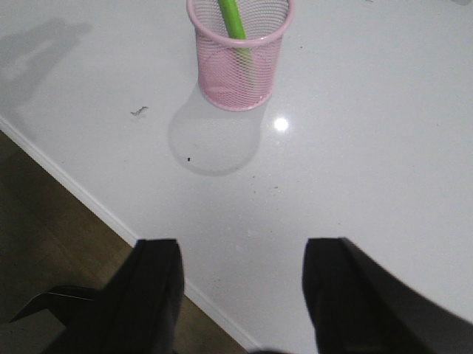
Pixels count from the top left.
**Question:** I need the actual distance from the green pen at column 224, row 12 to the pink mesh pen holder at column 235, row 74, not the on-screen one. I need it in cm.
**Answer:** 5.3 cm

